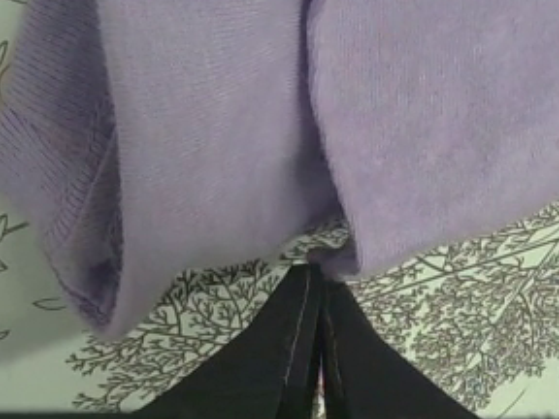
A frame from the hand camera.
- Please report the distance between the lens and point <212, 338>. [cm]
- 16.3 cm
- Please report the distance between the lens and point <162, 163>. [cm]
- 11.2 cm
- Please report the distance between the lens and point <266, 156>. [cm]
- 12.2 cm
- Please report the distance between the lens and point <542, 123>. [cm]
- 13.8 cm
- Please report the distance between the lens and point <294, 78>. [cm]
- 11.8 cm
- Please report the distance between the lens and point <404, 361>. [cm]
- 9.6 cm
